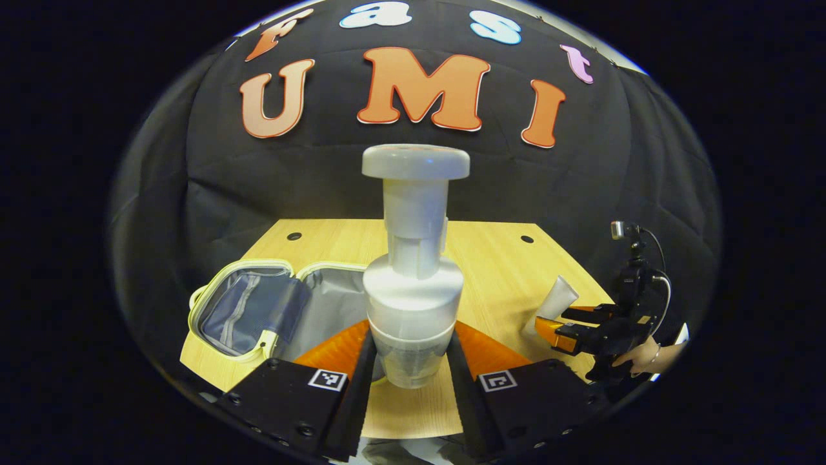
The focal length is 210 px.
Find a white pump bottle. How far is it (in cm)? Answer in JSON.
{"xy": [414, 279], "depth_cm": 8.9}
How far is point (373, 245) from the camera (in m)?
0.661
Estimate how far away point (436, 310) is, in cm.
8.3
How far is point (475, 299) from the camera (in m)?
0.450
